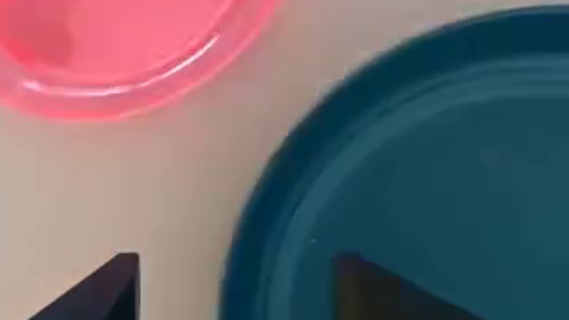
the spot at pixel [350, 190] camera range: 8 inches
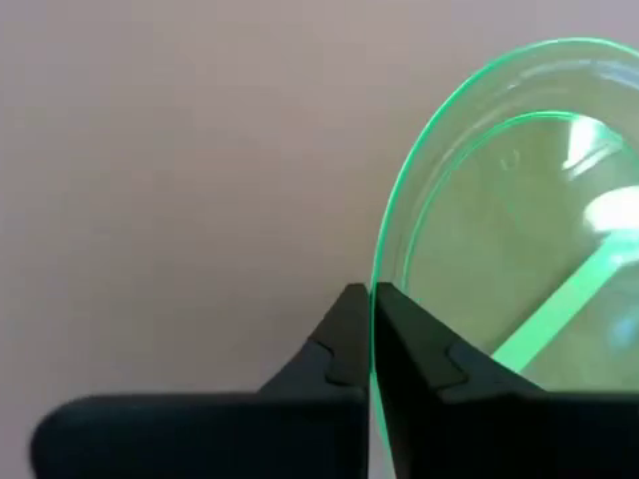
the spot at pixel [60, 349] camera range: 4 inches
